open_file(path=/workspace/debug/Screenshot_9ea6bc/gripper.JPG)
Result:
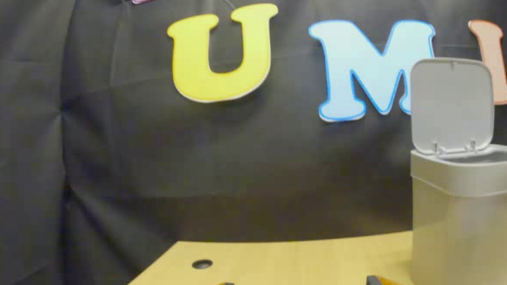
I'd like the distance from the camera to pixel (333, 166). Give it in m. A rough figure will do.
about 0.74m
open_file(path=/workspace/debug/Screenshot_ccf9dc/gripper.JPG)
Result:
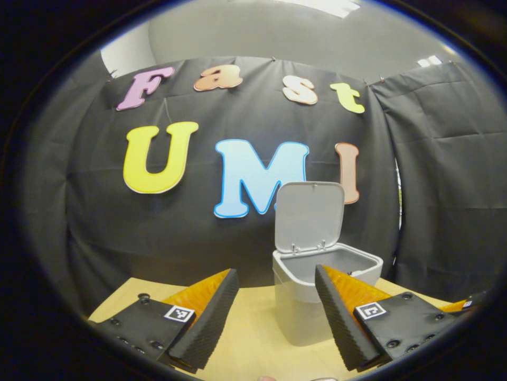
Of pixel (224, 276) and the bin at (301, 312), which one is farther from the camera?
the bin at (301, 312)
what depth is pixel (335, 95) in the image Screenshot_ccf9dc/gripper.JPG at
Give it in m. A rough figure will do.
about 0.79m
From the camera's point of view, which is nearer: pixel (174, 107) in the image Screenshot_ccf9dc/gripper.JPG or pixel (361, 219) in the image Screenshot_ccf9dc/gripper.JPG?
pixel (174, 107) in the image Screenshot_ccf9dc/gripper.JPG
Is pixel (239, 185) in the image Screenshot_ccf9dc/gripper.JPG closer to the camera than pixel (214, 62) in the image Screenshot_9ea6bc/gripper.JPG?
yes
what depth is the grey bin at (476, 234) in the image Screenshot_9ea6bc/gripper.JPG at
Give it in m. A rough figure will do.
about 0.28m
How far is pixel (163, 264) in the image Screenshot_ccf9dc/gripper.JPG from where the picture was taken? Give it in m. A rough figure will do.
about 0.58m
